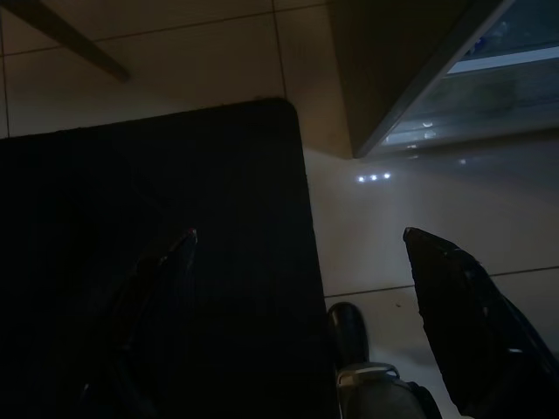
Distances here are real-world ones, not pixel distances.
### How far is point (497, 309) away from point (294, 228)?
22.5 in

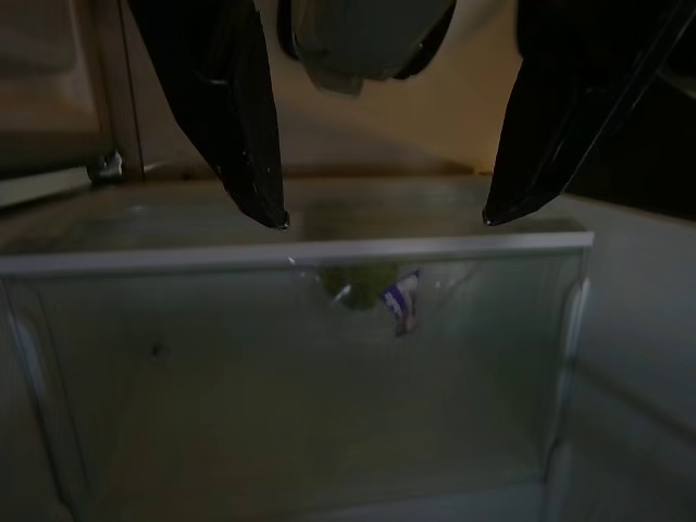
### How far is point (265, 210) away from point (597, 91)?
2.6 in

